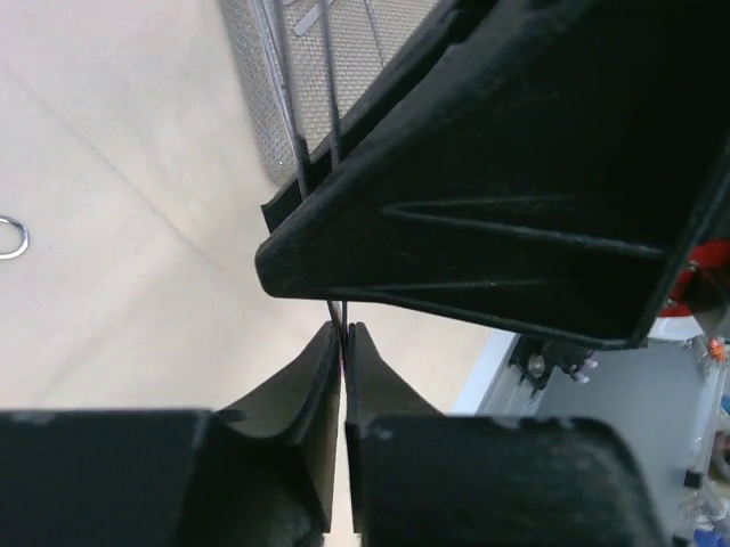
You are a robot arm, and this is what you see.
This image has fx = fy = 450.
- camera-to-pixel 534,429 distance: 1.3 inches
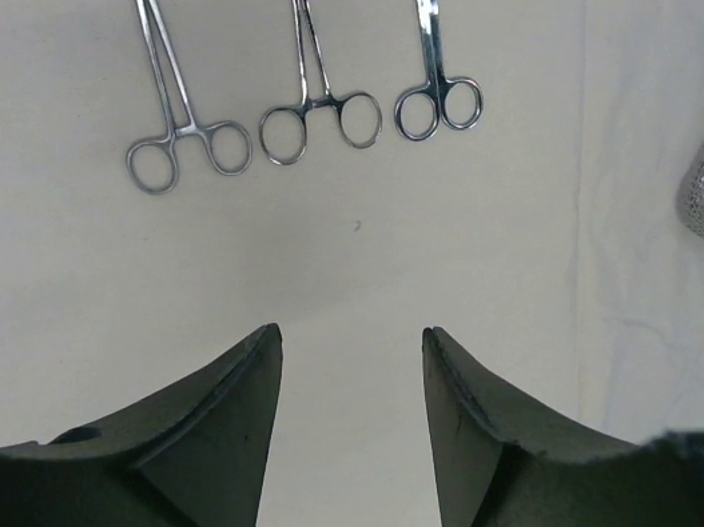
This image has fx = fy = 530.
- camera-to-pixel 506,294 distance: 13.4 inches
